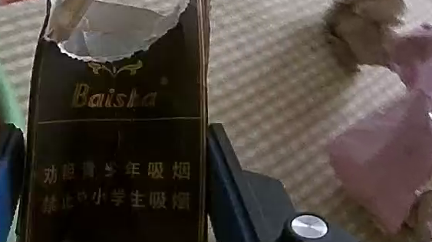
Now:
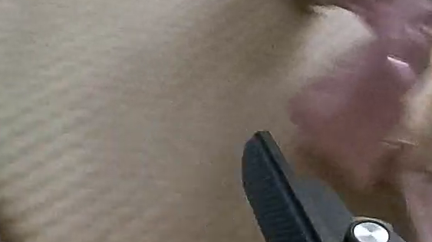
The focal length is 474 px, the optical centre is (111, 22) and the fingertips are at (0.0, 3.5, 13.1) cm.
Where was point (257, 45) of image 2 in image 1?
[303, 98]
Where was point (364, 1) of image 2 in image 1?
[403, 60]
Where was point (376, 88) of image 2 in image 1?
[408, 140]
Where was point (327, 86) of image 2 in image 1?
[361, 135]
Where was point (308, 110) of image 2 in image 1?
[343, 156]
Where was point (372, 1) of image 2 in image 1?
[410, 60]
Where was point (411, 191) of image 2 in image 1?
out of view
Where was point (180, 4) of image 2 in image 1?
[233, 52]
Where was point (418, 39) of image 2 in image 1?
out of view
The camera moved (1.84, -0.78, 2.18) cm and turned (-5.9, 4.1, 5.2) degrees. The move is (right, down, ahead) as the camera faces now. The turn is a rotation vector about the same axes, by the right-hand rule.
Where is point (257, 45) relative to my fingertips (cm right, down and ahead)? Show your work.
Same point in image 1: (303, 98)
Lens distortion: too large to triangulate
Depth ≈ 31.0 cm
Right of the camera ≈ 9.9 cm
Down from the camera ≈ 1.6 cm
From the fingertips = (right, down, depth) - fingertips = (9.9, 1.6, 31.0) - (0.0, 3.5, 13.1) = (9.9, -1.9, 17.9) cm
Would closing now pinch that exact spot? no
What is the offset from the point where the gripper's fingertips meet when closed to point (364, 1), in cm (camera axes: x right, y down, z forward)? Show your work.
Same point in image 1: (403, 60)
Lens distortion: too large to triangulate
Depth ≈ 27.3 cm
Right of the camera ≈ 16.3 cm
Down from the camera ≈ -1.4 cm
From the fingertips = (right, down, depth) - fingertips = (16.3, -1.4, 27.3) - (0.0, 3.5, 13.1) = (16.3, -4.9, 14.2) cm
Would closing now pinch that exact spot? no
